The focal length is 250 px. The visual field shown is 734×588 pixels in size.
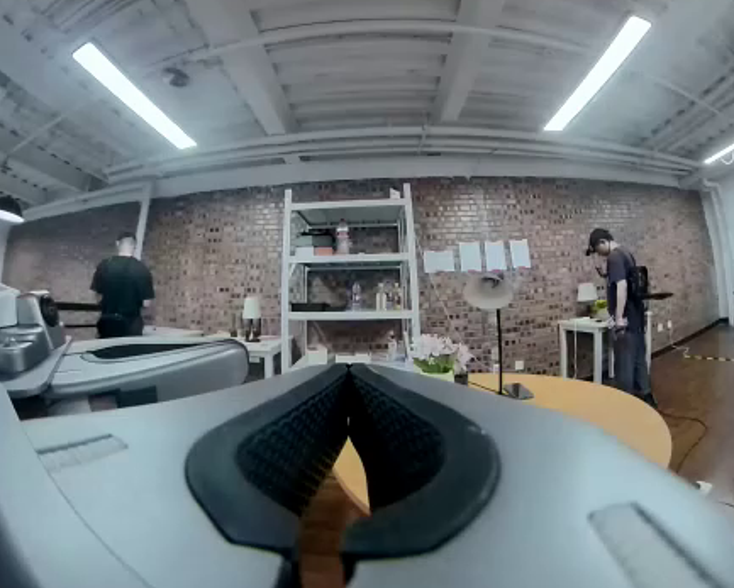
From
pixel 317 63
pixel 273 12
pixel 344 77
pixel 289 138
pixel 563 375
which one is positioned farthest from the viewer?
pixel 563 375

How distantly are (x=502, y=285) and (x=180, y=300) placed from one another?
116.90 inches

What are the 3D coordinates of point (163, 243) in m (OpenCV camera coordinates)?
(-2.388, -0.499, 2.445)

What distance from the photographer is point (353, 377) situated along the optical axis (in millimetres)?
110

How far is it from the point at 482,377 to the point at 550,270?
6.241 feet

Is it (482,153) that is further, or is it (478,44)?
(482,153)

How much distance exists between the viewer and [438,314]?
2382mm

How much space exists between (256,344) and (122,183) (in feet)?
9.235

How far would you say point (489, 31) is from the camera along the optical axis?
881 millimetres

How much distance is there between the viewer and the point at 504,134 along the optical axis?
190.1 cm

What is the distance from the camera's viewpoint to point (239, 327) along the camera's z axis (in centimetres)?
229.6

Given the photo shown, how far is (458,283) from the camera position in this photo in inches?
93.61

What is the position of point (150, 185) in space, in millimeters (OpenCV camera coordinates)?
(-2704, -1224, 2341)

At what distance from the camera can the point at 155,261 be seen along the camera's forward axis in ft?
8.019

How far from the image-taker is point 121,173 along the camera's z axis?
2033 millimetres

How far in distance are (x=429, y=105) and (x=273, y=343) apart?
102.64 inches

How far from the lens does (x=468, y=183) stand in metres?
2.386

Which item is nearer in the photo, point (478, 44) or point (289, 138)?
point (478, 44)

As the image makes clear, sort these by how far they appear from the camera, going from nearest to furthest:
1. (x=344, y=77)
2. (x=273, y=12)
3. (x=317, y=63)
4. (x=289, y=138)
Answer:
(x=273, y=12)
(x=317, y=63)
(x=344, y=77)
(x=289, y=138)

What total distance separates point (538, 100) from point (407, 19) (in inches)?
63.38

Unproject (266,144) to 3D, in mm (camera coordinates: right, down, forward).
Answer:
(-963, -1402, 2049)

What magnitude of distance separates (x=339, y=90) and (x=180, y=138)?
143.6 cm
